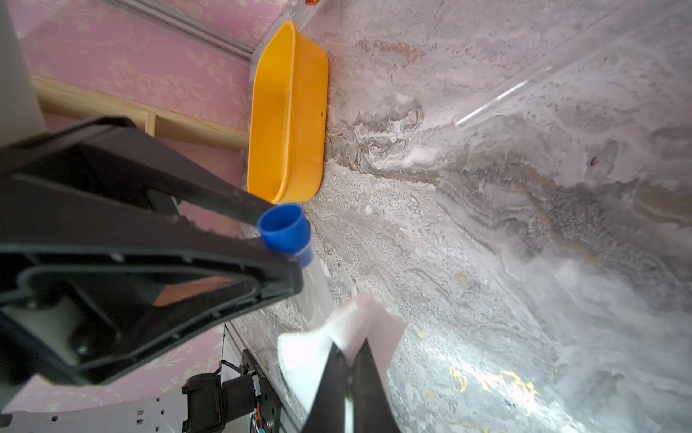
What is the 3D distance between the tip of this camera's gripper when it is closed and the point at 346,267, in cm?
21.3

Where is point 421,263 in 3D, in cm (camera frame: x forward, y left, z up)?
(22.4, -6.9, -4.4)

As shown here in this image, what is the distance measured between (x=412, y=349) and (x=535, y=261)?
12.7cm

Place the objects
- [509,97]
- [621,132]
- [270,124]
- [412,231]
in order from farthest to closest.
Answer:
[270,124] → [412,231] → [509,97] → [621,132]

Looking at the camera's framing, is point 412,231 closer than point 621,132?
No

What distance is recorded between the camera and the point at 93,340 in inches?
3.04

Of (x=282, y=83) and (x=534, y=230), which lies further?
(x=282, y=83)

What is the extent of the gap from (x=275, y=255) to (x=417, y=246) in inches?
7.00

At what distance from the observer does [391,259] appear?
252 millimetres

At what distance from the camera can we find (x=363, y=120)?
0.298 m

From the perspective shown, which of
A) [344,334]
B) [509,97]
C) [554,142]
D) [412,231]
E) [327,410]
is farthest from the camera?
[412,231]

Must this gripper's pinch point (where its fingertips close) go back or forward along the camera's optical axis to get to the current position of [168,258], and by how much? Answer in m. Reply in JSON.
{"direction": "back", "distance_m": 0.027}

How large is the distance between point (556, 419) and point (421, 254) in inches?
4.91

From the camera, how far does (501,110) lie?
17.9 centimetres

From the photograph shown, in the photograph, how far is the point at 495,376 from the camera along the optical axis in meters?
0.172

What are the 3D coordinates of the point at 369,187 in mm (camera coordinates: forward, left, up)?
(284, -27, 28)

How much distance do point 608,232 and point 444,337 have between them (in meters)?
0.127

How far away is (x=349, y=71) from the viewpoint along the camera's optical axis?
12.89 inches

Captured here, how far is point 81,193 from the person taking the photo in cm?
6.5

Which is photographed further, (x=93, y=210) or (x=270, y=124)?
(x=270, y=124)

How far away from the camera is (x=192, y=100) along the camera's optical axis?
2.185ft

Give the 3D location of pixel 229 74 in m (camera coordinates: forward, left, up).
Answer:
(0.719, 0.345, 0.381)

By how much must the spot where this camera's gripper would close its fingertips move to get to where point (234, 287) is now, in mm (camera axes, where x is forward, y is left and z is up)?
(-11, 39, 27)

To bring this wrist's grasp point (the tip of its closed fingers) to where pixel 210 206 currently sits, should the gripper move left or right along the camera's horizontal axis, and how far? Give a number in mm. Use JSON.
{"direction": "left", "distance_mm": 50}

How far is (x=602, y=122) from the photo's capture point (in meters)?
0.138

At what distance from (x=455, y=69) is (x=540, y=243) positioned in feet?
0.484

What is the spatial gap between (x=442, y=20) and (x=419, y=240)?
0.620 feet
